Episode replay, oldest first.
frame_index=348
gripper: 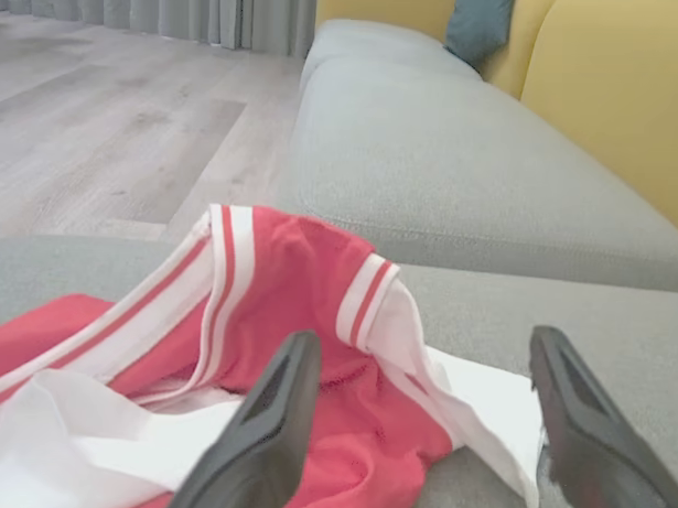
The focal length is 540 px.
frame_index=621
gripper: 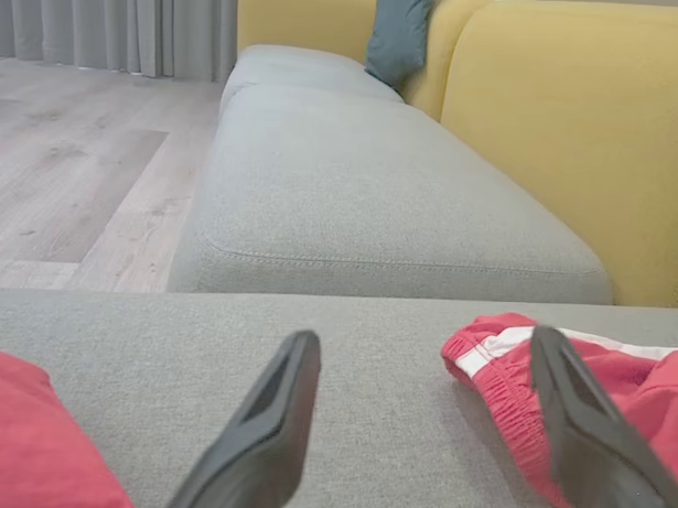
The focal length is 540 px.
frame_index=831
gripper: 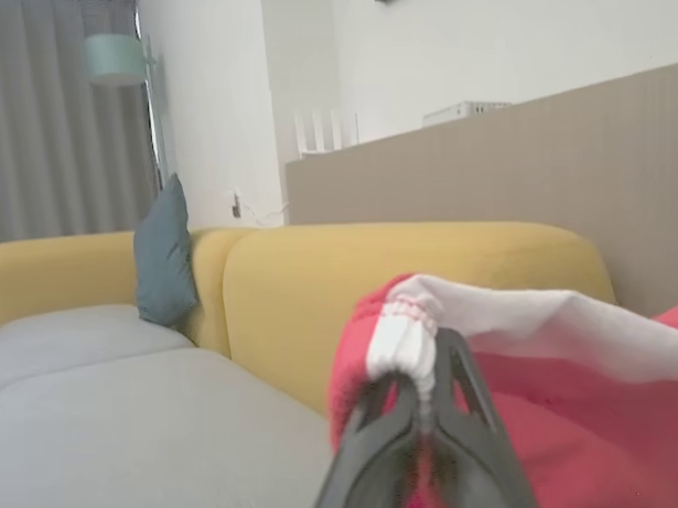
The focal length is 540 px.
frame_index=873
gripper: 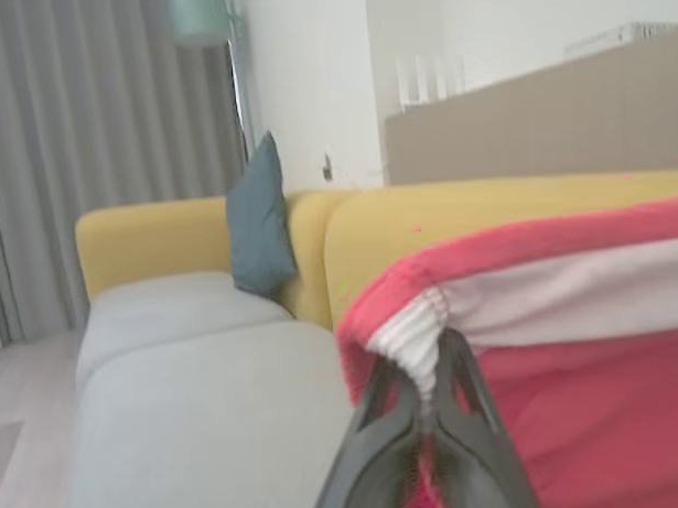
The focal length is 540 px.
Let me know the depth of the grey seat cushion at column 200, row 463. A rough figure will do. roughly 695 mm
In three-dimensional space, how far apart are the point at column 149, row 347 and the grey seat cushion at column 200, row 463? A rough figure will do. roughly 680 mm
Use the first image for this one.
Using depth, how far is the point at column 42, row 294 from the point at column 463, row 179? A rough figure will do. roughly 483 mm
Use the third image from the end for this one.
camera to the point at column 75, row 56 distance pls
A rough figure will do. roughly 3422 mm
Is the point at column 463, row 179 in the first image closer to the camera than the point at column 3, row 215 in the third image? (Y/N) Y
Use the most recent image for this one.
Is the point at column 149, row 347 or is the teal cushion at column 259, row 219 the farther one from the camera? the teal cushion at column 259, row 219
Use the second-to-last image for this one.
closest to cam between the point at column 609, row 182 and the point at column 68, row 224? the point at column 609, row 182
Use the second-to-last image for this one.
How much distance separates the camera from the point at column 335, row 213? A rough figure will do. roughly 1670 mm
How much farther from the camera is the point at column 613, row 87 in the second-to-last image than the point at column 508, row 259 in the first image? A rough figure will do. 201 mm
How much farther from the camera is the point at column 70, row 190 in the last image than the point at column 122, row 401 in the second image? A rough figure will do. 2909 mm
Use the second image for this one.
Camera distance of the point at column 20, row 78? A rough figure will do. roughly 2912 mm
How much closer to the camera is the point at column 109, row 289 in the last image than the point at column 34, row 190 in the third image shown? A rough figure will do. 1000 mm
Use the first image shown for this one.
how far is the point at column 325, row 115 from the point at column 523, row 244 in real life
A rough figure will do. roughly 446 mm
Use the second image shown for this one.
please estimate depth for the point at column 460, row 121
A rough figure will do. roughly 1428 mm
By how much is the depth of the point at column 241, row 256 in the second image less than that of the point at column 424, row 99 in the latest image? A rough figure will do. 1098 mm
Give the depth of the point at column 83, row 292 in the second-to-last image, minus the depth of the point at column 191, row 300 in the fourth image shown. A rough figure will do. 801 mm
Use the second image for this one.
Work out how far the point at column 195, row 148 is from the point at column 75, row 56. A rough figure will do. roughly 1745 mm
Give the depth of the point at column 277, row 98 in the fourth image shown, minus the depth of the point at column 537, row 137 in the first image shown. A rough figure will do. 1731 mm
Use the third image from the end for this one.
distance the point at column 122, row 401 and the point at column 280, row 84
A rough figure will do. roughly 1341 mm
